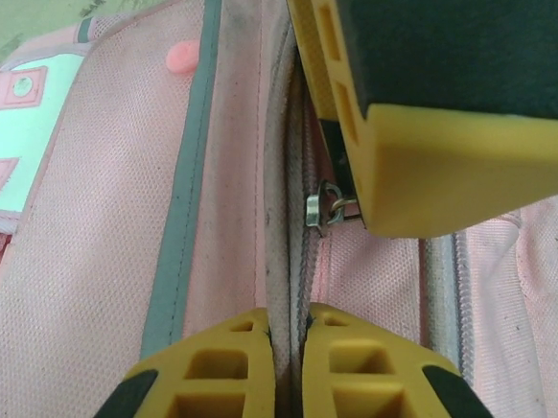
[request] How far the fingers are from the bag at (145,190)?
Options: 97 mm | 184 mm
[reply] 97 mm
